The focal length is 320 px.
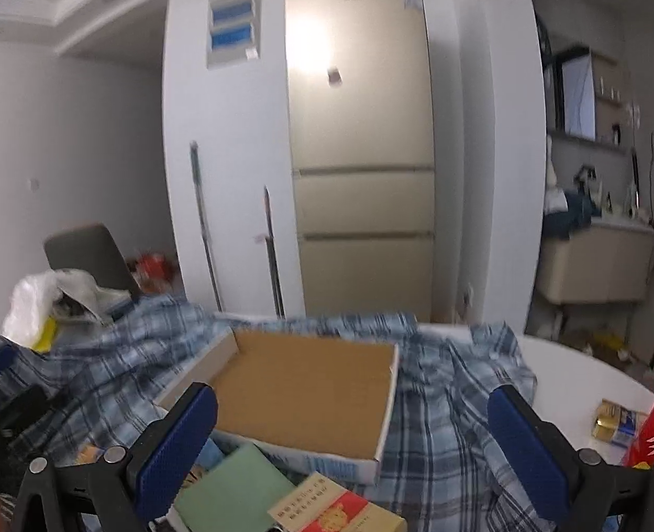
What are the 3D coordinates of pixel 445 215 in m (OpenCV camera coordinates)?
(0.625, -0.279, 1.624)

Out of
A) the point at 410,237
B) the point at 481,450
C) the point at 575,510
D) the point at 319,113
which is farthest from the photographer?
the point at 410,237

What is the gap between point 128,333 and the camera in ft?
1.55

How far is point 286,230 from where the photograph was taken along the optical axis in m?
1.74

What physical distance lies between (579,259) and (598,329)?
3.212ft

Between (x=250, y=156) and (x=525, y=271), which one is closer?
(x=525, y=271)

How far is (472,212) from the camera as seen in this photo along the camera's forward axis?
4.660 feet

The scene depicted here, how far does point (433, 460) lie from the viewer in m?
0.25

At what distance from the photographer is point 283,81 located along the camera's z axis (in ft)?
4.89

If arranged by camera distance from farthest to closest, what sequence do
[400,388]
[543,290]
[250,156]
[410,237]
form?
1. [250,156]
2. [543,290]
3. [410,237]
4. [400,388]

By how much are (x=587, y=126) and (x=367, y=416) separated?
2039 mm

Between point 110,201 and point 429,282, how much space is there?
2.94 meters

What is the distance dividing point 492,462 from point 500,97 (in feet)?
4.18

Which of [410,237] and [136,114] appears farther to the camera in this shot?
[136,114]

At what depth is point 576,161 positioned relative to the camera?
1346 millimetres

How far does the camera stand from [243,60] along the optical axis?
1.47 m

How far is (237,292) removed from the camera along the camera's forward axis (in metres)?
1.91

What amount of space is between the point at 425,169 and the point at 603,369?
0.90 meters

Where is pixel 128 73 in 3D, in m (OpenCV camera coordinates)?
(-2.129, -2.073, 2.474)

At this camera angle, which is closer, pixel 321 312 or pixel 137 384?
pixel 137 384

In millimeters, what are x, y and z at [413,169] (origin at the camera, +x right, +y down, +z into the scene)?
(304, -350, 1084)

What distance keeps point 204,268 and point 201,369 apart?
5.371 feet

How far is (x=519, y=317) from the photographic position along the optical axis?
1.27m
